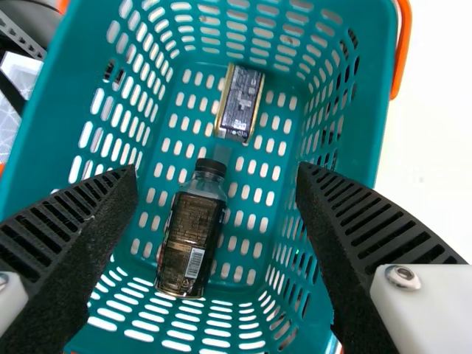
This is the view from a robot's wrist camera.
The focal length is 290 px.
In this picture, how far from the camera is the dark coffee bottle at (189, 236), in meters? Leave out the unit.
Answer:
0.331
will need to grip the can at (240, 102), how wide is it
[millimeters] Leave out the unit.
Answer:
50
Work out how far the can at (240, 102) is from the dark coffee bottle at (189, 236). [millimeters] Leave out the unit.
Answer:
181
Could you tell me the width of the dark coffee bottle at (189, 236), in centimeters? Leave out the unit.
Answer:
6.3
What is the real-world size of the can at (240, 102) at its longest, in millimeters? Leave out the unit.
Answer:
100
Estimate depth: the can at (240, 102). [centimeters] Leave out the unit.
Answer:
37.7
